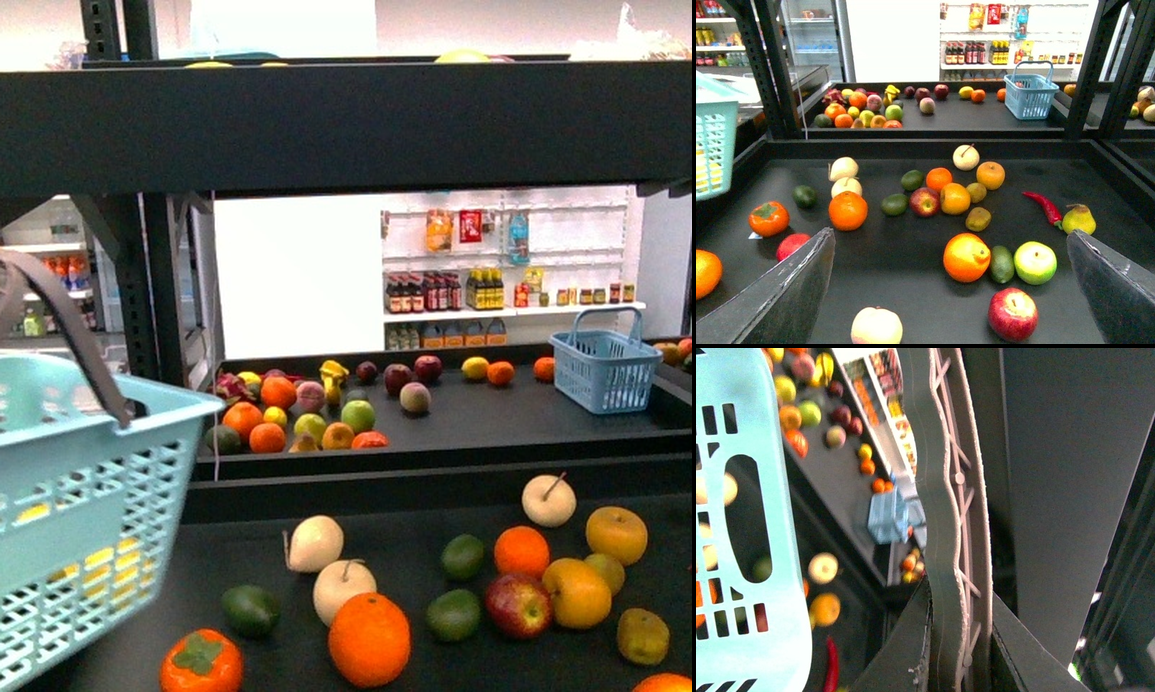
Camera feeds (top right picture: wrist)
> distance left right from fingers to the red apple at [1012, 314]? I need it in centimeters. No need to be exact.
13 cm right
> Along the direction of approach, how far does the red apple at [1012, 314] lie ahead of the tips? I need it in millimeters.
213 mm
